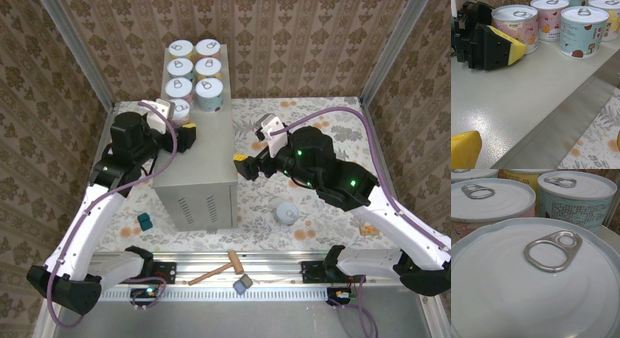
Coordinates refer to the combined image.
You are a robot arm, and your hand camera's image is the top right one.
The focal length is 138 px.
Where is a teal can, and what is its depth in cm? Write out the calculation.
Position in the image: (583, 32)
Edges: (560, 28), (602, 36)
Size in the image = sqrt((602 - 560)**2 + (36 - 28)**2) = 43 px
True size ~ 6.8 cm
Distance = focal length * true size / size in the image = 138 * 6.8 / 43 = 21.8 cm
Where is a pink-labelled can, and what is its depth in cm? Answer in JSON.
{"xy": [515, 26], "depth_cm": 20.3}
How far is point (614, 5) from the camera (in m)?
0.26
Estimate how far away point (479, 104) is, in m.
0.17
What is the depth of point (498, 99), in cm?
17.3
